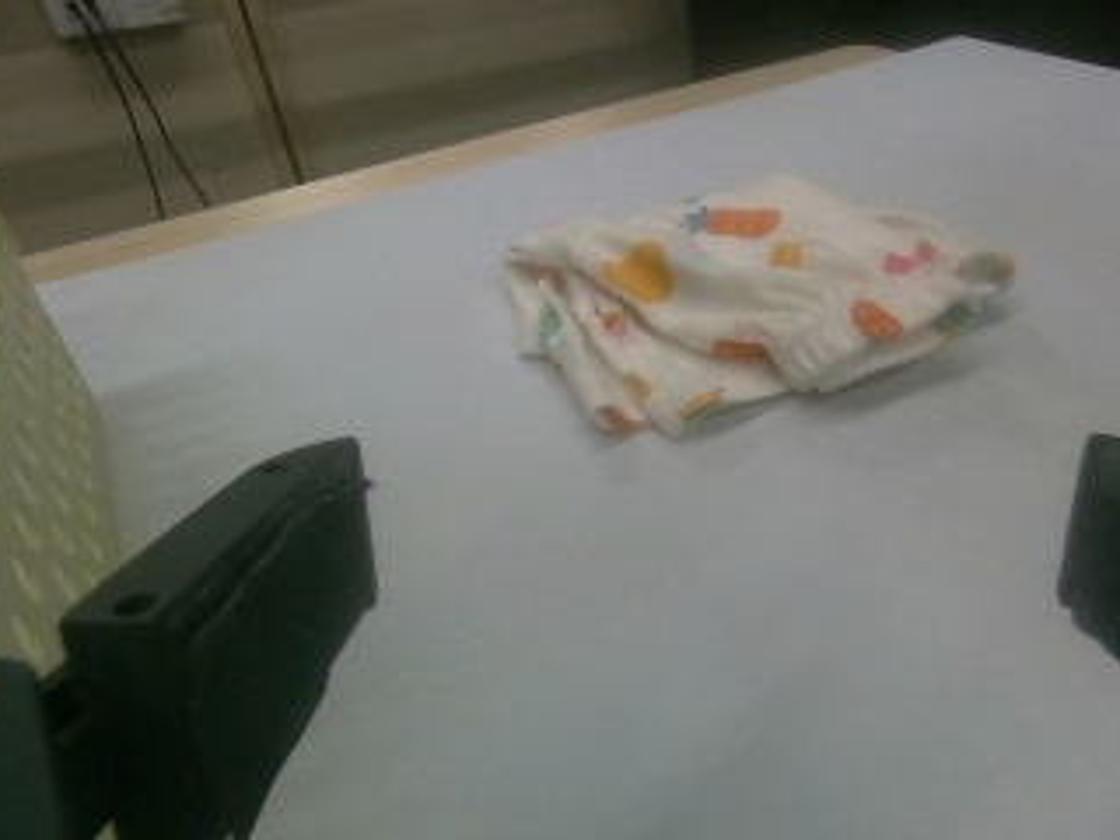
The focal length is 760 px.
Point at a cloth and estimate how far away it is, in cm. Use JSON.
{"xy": [722, 302], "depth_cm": 26.6}
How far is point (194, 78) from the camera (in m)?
1.195
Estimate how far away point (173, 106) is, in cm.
119.1
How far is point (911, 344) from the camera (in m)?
0.249
